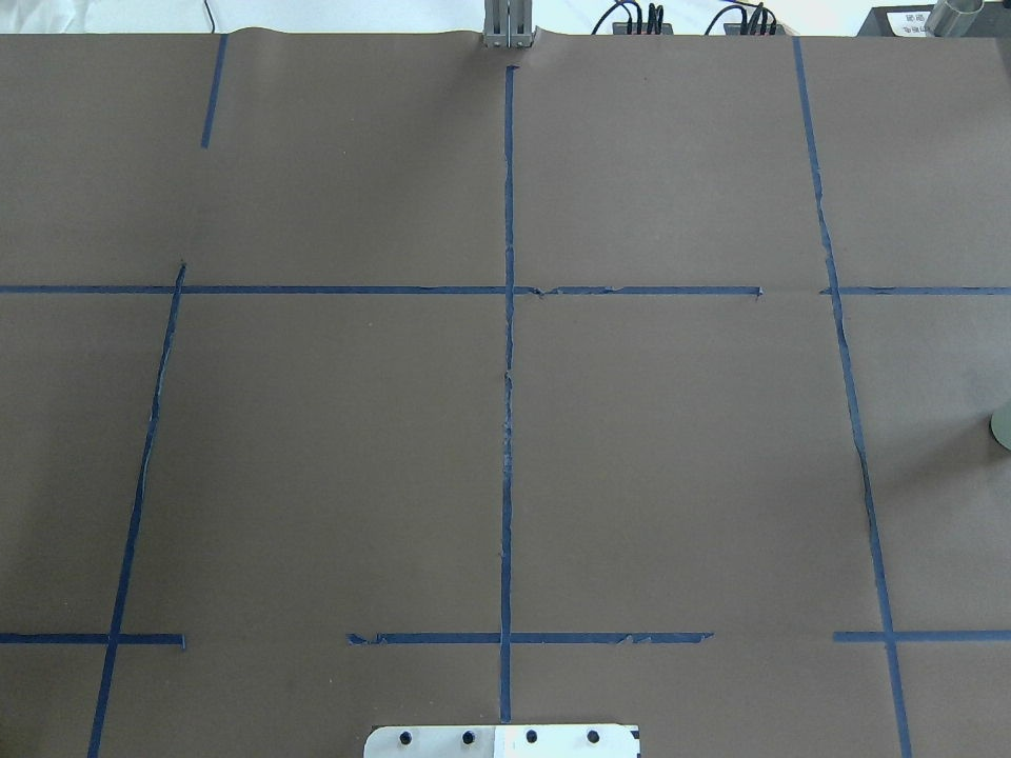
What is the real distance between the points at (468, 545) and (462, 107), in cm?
58.1
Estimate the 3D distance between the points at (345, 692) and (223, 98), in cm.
76.8
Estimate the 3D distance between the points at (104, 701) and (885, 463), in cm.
85.6
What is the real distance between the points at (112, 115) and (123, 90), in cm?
4.3
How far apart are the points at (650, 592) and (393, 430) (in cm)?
33.1
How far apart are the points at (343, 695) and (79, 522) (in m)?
0.344
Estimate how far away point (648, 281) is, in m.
0.901
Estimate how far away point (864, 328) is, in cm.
88.5
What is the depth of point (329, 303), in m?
0.890
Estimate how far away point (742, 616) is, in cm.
76.6
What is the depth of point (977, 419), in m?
0.842
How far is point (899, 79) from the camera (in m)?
1.023
